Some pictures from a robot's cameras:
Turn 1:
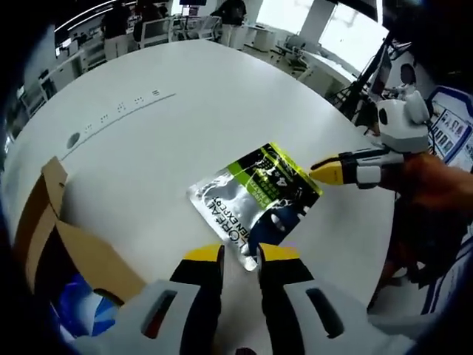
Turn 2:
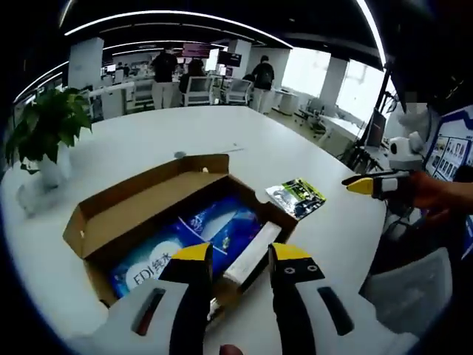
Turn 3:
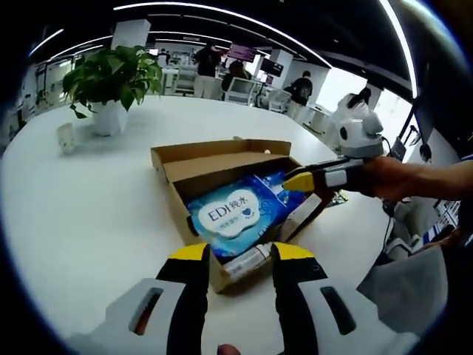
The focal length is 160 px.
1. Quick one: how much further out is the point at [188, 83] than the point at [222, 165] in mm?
The offset in depth of the point at [188, 83] relative to the point at [222, 165] is 2236 mm.
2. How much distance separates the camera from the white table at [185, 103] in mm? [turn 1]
The estimated depth of the white table at [185, 103] from the camera is 269 mm.
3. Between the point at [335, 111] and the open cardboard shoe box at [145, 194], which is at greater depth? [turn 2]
When the point at [335, 111] and the open cardboard shoe box at [145, 194] are compared by camera distance, the farther is the point at [335, 111].
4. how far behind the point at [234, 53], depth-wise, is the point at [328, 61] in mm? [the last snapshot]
The range offset of the point at [328, 61] beyond the point at [234, 53] is 1473 mm.
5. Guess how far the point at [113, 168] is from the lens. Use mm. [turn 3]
The z-distance from the camera to the point at [113, 168] is 281 mm.
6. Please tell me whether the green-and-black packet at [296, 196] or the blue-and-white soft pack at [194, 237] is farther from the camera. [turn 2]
Of the green-and-black packet at [296, 196] and the blue-and-white soft pack at [194, 237], the more distant from the viewpoint is the green-and-black packet.
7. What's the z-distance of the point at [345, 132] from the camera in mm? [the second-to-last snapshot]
The distance between the lens and the point at [345, 132] is 1716 mm.
